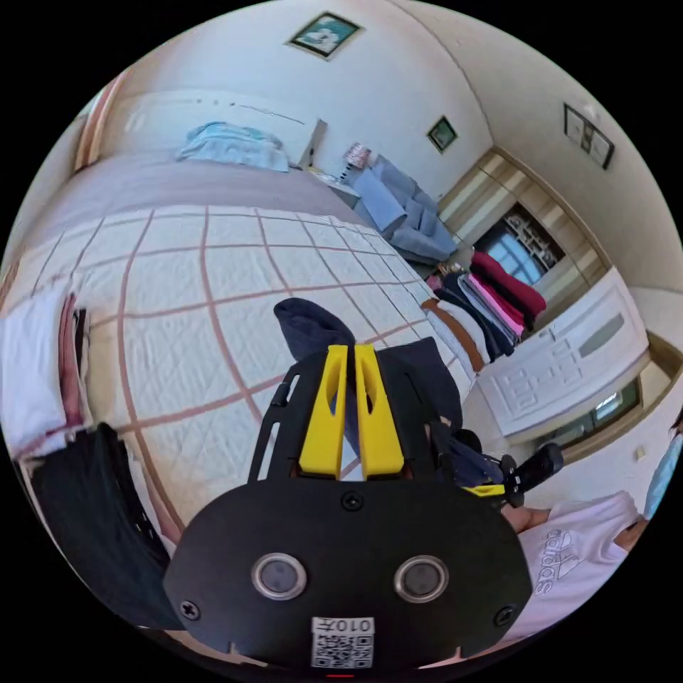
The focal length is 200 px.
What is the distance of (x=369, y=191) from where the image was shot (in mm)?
1791

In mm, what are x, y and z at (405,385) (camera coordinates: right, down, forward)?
(29, 17, 91)

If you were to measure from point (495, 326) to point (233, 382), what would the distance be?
0.815 metres

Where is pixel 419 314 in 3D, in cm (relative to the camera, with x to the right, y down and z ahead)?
(30.7, -14.3, 78.8)

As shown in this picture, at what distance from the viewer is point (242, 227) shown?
53.0 cm

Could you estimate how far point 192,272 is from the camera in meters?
0.362

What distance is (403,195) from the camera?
215.8cm

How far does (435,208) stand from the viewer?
2753 mm

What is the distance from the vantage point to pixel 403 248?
2.198 metres

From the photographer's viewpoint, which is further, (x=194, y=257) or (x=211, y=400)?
(x=194, y=257)

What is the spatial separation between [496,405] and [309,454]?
2799 millimetres

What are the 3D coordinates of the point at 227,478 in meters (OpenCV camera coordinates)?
(-0.172, 0.188, 0.224)

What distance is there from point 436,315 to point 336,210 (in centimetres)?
83.8

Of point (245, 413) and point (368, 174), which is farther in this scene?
point (368, 174)

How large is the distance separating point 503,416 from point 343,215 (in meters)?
2.720

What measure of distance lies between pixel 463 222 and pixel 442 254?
999 millimetres

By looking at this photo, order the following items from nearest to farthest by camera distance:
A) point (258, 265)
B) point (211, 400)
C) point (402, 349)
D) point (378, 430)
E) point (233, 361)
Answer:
1. point (378, 430)
2. point (211, 400)
3. point (233, 361)
4. point (258, 265)
5. point (402, 349)

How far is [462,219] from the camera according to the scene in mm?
2901

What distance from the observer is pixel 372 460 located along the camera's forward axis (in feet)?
0.207

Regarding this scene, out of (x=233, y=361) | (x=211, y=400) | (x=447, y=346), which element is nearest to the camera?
(x=211, y=400)

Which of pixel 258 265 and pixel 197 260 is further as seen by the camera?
pixel 258 265

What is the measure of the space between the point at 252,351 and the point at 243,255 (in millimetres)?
302

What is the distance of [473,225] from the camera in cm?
281.5
